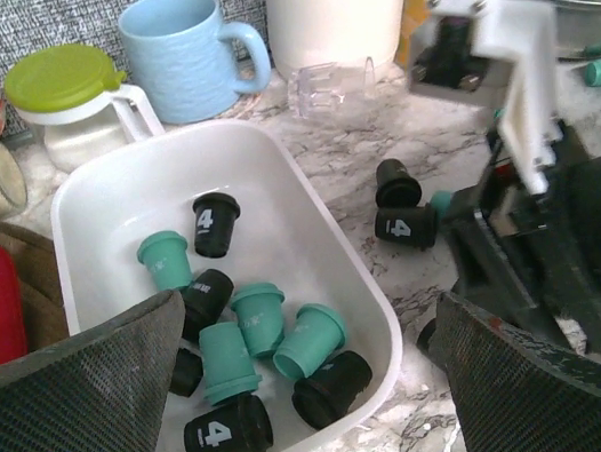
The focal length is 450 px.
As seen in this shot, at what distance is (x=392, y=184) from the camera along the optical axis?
34.2cm

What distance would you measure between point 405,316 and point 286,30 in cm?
28.8

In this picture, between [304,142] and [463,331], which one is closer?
[463,331]

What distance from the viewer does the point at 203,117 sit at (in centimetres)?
42.8

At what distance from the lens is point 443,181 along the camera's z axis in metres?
0.387

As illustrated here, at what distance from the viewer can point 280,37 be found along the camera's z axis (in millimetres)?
440

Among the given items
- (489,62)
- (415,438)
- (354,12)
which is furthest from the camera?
(354,12)

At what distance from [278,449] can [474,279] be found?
6.02 inches

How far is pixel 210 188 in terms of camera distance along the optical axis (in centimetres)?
37.7

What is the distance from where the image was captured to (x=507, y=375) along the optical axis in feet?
0.305

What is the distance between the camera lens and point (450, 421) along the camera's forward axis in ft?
0.861

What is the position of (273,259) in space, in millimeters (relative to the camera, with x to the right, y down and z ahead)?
(-20, 25, 337)

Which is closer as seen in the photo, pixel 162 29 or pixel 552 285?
pixel 552 285

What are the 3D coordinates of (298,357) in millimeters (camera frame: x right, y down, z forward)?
(-1, 75, 254)

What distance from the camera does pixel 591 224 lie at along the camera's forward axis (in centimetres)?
16.3

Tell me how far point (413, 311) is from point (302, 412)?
0.350ft

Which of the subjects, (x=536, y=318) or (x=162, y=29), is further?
(x=162, y=29)

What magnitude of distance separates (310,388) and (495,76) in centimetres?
18.0

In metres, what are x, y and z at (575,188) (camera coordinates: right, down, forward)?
(0.107, -0.015, 0.171)

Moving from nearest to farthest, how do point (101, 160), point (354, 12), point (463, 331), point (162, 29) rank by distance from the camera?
point (463, 331)
point (101, 160)
point (354, 12)
point (162, 29)

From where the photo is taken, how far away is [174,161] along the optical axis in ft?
1.154

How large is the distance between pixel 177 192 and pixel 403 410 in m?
0.238

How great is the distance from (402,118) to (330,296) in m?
0.219
